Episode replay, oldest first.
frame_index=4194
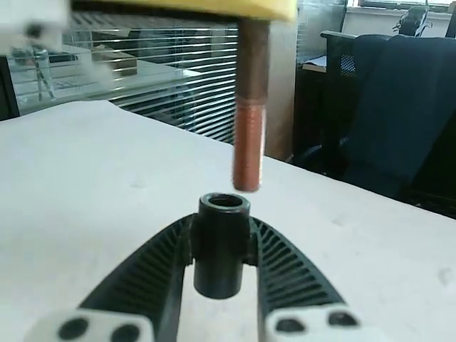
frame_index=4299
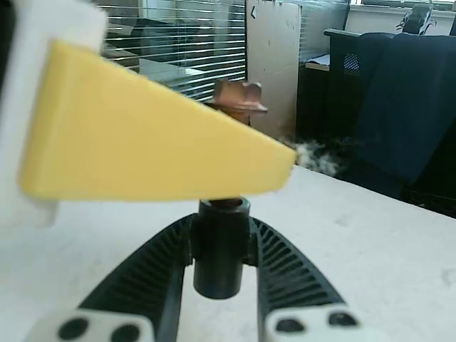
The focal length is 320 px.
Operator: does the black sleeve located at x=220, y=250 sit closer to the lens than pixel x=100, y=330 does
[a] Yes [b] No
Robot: [b] No
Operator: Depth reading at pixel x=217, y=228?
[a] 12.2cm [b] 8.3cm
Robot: [a] 12.2cm
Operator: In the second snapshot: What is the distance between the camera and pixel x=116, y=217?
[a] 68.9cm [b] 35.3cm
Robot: [b] 35.3cm
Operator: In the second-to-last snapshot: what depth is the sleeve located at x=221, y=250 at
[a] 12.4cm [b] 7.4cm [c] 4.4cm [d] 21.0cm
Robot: [a] 12.4cm
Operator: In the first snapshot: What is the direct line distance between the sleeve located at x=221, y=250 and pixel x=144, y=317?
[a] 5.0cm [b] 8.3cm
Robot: [a] 5.0cm
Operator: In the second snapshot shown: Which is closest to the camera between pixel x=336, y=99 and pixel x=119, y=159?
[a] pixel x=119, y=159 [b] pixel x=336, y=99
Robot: [a] pixel x=119, y=159
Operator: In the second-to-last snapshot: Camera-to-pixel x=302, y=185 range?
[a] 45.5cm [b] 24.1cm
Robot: [a] 45.5cm
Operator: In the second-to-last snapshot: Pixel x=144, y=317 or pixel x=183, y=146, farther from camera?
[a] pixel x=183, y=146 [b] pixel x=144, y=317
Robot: [a] pixel x=183, y=146
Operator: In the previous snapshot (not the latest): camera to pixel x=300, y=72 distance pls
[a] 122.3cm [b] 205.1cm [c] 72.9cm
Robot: [b] 205.1cm
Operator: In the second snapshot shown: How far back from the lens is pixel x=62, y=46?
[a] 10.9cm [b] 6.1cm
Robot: [b] 6.1cm
